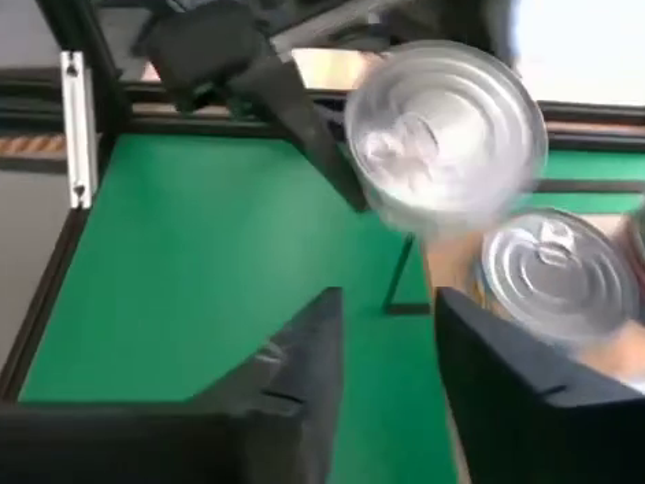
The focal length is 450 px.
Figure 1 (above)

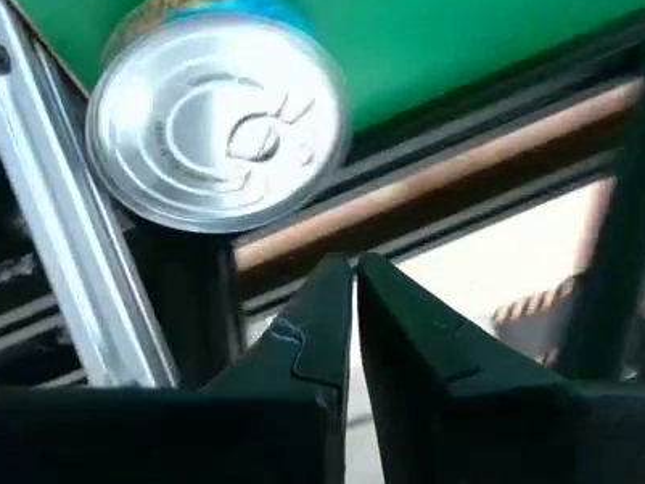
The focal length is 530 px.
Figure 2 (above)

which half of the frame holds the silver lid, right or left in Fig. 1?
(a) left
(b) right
(b)
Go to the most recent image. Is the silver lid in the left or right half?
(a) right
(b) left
(b)
